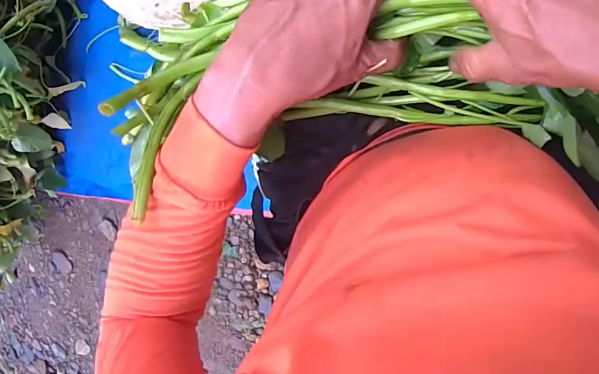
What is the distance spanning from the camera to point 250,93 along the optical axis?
0.868 feet

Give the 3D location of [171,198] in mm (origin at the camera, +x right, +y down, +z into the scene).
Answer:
(-92, 8, 288)

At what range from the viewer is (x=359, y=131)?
39.1cm

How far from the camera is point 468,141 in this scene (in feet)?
1.000

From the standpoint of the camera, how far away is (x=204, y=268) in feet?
1.076

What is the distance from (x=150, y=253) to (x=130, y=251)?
0.051 ft

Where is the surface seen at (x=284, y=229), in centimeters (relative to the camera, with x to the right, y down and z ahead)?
(-1.6, 4.3, 43.5)

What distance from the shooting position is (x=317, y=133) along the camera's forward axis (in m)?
0.401

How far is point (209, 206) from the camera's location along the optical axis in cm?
29.5

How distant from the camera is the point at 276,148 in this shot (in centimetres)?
40.3

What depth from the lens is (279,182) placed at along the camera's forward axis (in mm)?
436

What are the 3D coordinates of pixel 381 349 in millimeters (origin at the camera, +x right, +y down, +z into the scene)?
(38, 83, 200)

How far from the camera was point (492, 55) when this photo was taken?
0.863 feet
